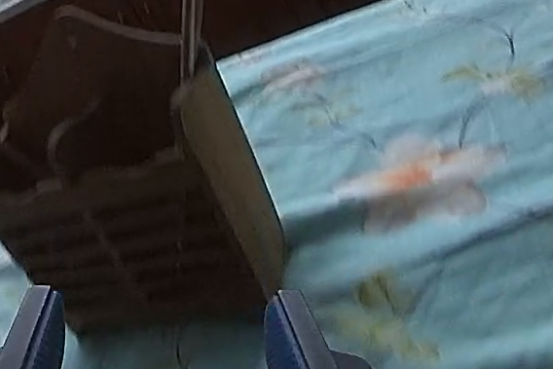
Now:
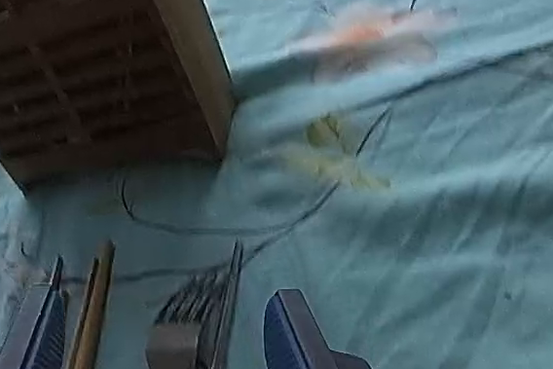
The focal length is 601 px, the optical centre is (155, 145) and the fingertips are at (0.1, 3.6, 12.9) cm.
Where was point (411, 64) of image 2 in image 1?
[460, 214]
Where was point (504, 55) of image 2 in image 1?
out of view
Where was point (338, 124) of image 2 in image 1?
[389, 284]
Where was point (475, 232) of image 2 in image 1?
out of view
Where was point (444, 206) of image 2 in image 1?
out of view
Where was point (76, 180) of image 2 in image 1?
[131, 334]
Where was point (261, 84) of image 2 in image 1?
[311, 232]
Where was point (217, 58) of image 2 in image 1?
[268, 211]
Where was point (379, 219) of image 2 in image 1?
out of view
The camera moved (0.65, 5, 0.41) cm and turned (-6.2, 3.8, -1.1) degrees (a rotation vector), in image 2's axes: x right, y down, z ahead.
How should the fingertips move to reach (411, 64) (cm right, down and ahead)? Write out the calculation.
Match in image 1: (460, 214)
Lens distortion: too large to triangulate
Depth ≈ 29.5 cm
Right of the camera ≈ 13.5 cm
Down from the camera ≈ -4.3 cm
From the fingertips = (right, down, depth) - fingertips = (13.5, -4.3, 29.5) - (0.1, 3.6, 12.9) = (13.4, -7.9, 16.6) cm
Between the fingers? no
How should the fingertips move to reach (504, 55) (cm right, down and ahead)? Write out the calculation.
Match in image 1: out of view, so can't triangulate
Depth ≈ 26.7 cm
Right of the camera ≈ 17.9 cm
Down from the camera ≈ -4.6 cm
From the fingertips = (right, down, depth) - fingertips = (17.9, -4.6, 26.7) - (0.1, 3.6, 12.9) = (17.8, -8.2, 13.8) cm
Between the fingers? no
